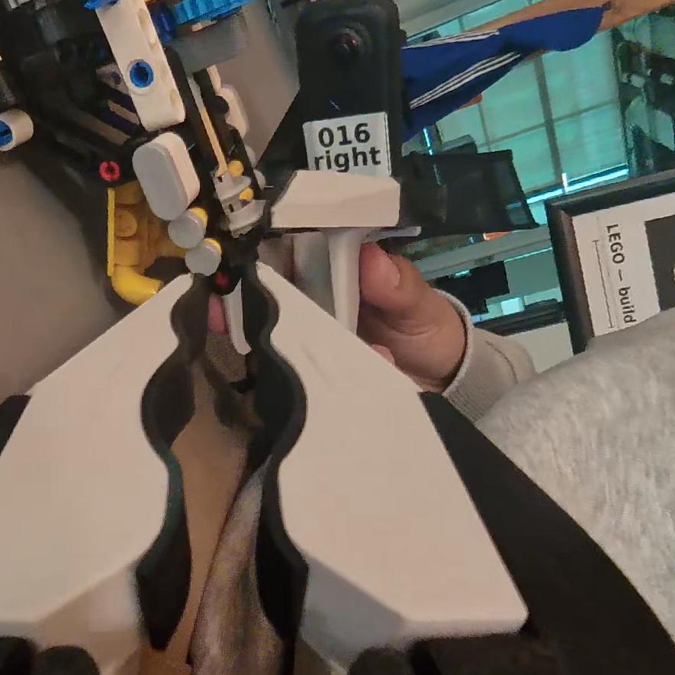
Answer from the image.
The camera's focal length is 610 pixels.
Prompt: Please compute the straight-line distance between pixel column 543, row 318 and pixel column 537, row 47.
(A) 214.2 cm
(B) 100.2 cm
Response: A

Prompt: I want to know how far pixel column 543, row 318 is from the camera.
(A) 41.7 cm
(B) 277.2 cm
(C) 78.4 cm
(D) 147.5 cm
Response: C

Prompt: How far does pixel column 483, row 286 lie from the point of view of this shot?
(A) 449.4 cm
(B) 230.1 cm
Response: A

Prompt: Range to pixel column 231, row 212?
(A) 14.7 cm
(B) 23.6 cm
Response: A

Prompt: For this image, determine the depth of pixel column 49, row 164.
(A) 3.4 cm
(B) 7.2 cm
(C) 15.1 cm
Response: C

